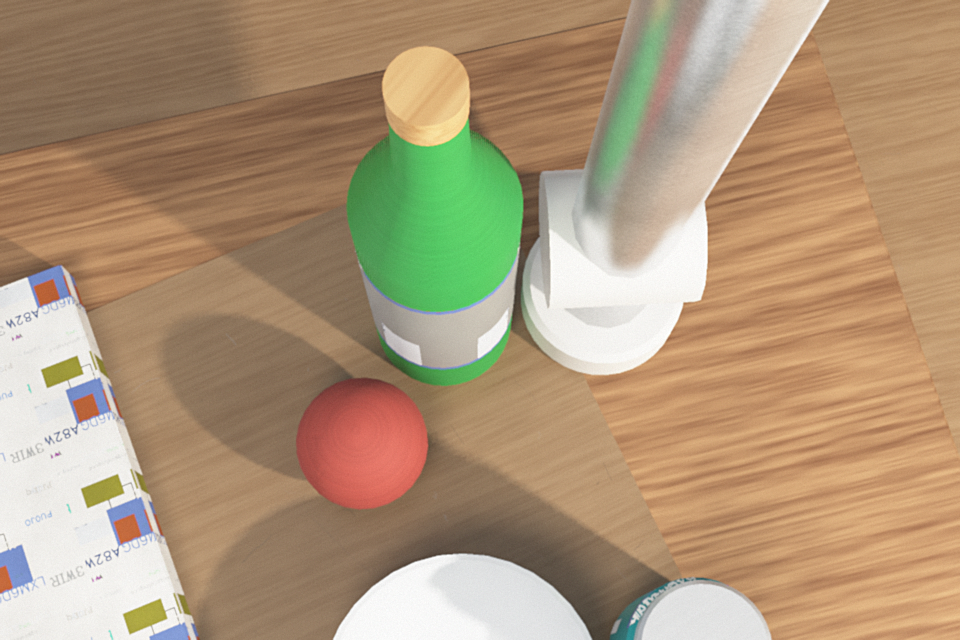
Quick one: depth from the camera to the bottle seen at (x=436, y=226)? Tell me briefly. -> Depth: 20.5 inches.
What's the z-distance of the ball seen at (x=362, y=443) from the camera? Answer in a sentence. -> The ball seen at (x=362, y=443) sits about 25.7 inches away.
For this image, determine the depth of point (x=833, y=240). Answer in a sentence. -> Point (x=833, y=240) sits about 29.7 inches away.
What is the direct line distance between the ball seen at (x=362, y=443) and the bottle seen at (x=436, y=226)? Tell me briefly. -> About 6.7 inches apart.
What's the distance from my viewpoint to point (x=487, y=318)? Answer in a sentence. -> It's 24.6 inches away.
